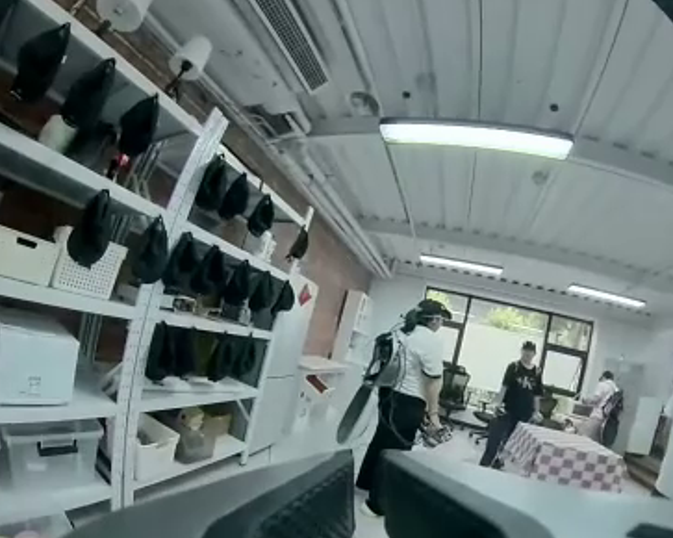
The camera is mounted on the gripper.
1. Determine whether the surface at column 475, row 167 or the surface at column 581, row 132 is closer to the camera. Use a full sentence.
The surface at column 475, row 167 and the surface at column 581, row 132 differ in depth, and the closer of them is the surface at column 581, row 132.
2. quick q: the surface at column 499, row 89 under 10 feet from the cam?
Yes
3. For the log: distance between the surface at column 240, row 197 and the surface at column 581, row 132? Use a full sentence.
The straight-line distance between the surface at column 240, row 197 and the surface at column 581, row 132 is 7.9 feet.
